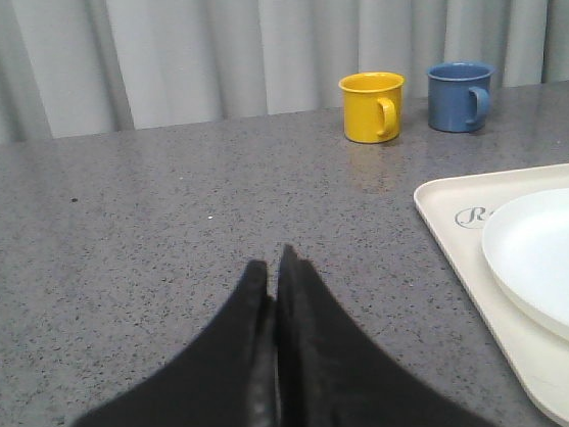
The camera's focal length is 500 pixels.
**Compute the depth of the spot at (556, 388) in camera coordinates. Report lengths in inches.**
11.2 inches

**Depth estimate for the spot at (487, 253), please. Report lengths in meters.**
0.366 meters

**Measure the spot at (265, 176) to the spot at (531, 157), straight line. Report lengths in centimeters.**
28.6 centimeters

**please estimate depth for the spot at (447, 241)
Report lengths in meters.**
0.413 meters

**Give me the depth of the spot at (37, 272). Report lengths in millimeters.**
436 millimeters

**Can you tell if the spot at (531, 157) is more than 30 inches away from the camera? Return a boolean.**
false

